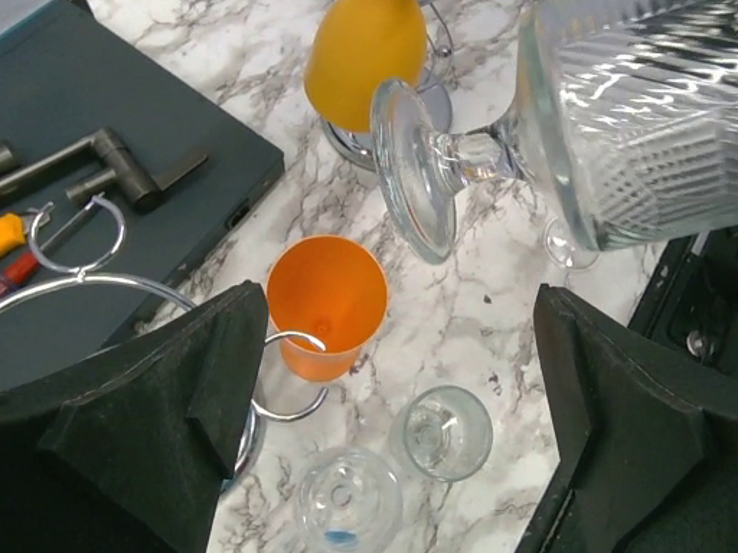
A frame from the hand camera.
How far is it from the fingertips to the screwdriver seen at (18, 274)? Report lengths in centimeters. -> About 43.6 cm from the screwdriver seen at (18, 274).
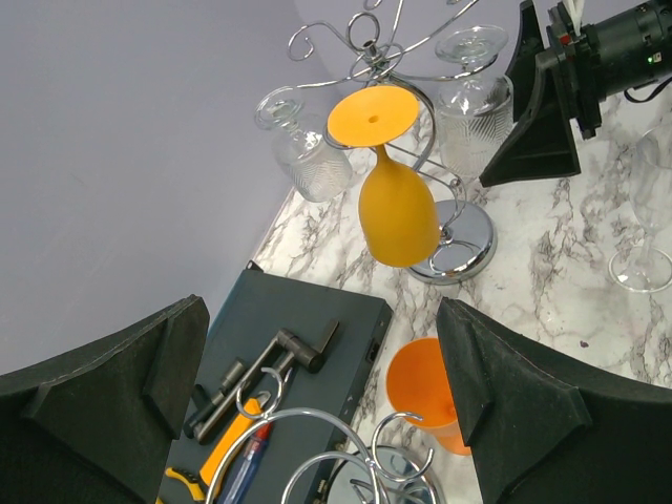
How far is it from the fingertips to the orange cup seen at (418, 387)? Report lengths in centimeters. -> About 31.6 cm from the orange cup seen at (418, 387).
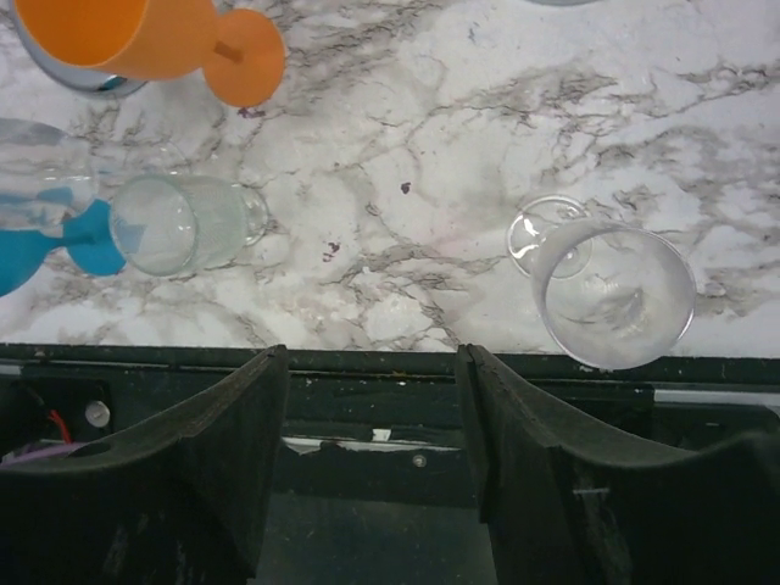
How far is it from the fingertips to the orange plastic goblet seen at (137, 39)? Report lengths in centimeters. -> About 21.2 cm from the orange plastic goblet seen at (137, 39).
